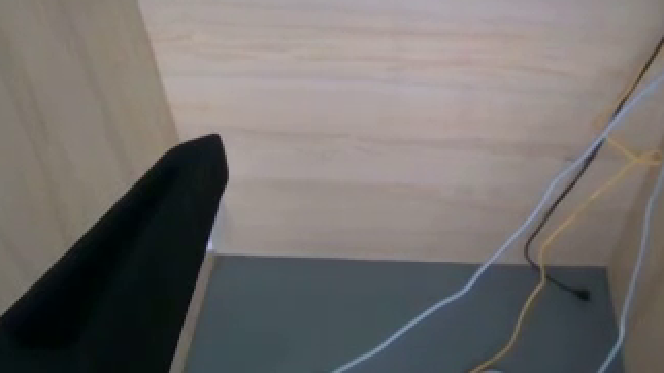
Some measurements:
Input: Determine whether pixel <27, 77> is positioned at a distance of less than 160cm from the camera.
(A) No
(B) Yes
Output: (B)
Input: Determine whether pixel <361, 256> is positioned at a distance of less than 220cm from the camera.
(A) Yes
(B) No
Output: (A)
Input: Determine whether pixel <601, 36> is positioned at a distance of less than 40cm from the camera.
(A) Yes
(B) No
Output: (B)
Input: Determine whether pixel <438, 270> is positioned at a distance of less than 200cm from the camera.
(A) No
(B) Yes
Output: (B)
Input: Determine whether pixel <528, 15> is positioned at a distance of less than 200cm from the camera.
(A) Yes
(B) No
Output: (A)
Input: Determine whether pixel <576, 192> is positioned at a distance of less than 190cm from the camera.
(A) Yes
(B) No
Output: (A)
